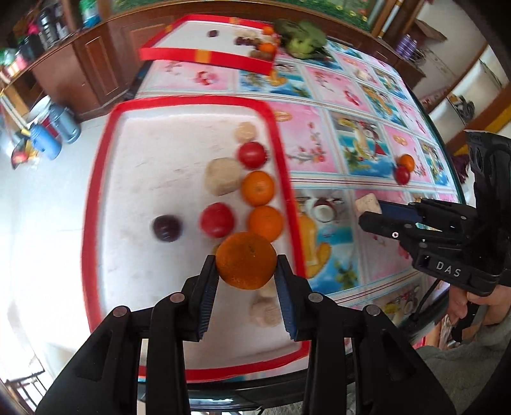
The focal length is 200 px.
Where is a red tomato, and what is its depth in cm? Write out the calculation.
Pixel: (217, 218)
Edges: (201, 228), (232, 213)
Apparent span = √((232 − 201)² + (228 − 213)²) = 34 px
Real span ≈ 3.1 cm
Depth = focal length × real span ÷ apparent span = 200 × 3.1 ÷ 34 = 18.2 cm
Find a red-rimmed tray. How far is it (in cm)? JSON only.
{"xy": [172, 48], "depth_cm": 24.3}
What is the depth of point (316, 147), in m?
0.252
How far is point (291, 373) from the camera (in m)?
0.154
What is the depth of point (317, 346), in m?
0.051
